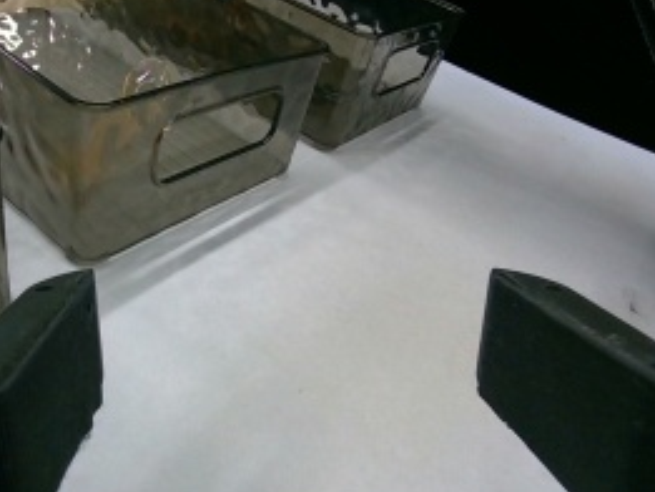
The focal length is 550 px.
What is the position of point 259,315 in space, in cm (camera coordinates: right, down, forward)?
(-3.0, 3.0, 23.4)

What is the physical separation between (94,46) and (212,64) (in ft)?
0.370

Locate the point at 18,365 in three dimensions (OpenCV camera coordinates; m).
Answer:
(-0.039, 0.015, 0.064)

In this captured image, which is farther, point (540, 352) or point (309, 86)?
point (309, 86)

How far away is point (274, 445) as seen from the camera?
188 millimetres

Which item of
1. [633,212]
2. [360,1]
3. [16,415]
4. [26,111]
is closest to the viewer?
[16,415]

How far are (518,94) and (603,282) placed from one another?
0.985 ft

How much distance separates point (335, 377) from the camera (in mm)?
221

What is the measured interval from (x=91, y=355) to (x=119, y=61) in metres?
0.338

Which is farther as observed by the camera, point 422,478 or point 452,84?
point 452,84

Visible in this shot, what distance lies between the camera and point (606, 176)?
467 millimetres

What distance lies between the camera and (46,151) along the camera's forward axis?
0.649ft

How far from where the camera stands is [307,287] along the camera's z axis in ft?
0.843

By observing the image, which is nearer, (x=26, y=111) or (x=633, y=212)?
(x=26, y=111)

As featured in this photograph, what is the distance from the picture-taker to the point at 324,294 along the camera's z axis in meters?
0.257

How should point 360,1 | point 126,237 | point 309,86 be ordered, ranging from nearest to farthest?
point 126,237 → point 309,86 → point 360,1

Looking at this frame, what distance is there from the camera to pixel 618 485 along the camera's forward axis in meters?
0.077

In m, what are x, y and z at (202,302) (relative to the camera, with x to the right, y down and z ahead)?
(-0.054, 0.024, 0.228)

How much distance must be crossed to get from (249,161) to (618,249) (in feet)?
0.825

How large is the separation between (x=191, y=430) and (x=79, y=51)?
0.996 feet

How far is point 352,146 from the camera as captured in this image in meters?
0.380

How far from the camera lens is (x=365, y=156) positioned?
376 millimetres
